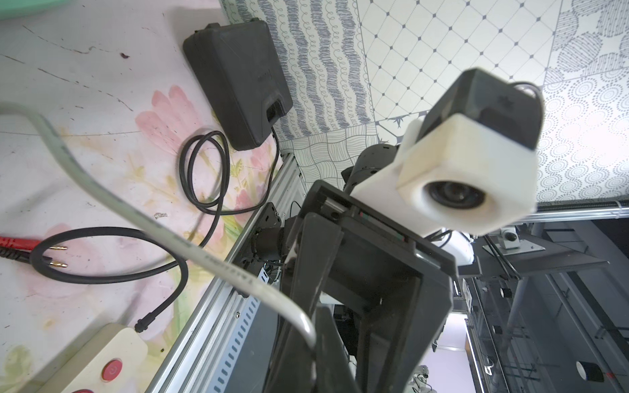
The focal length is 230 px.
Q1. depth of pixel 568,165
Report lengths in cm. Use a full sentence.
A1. Pixel 568,165 appears at a camera distance of 55.1cm.

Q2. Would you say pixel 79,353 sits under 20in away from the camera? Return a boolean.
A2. true

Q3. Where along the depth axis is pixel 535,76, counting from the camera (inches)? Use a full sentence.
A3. Pixel 535,76 is at a depth of 18.3in.

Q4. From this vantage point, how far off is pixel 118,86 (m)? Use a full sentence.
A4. From the viewpoint of this photo, pixel 118,86 is 0.271m away.

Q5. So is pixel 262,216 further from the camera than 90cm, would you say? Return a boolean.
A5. false

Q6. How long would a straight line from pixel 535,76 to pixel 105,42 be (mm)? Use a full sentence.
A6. As the crow flies, pixel 535,76 to pixel 105,42 is 731mm.

